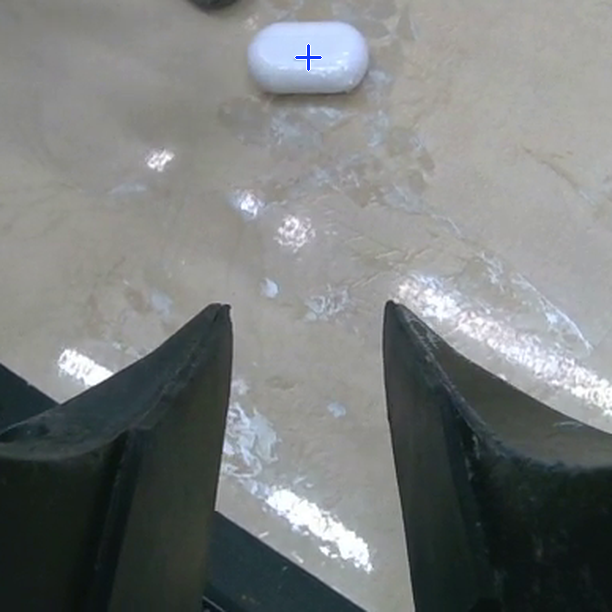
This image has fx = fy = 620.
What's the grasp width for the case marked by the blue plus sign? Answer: About 38 mm, judging by the image.
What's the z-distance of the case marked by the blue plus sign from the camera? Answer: Looks like 332 mm.
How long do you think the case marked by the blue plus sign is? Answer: around 65 mm
